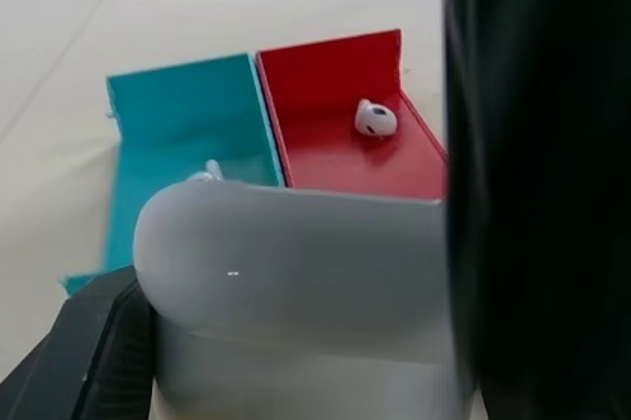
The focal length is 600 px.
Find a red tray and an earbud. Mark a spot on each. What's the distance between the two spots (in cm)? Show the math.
Red tray: at (408, 164), depth ≈ 28.4 cm
Earbud: at (374, 119), depth ≈ 29.7 cm
Offset across the image ≈ 2.8 cm
Depth offset = 29.7 - 28.4 = 1.3 cm
Distance = √(offset across the image² + depth offset²) = √(2.8² + 1.3²) = 3.1 cm
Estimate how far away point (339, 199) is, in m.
0.079
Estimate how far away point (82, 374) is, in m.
0.066
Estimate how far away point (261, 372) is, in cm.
8.3
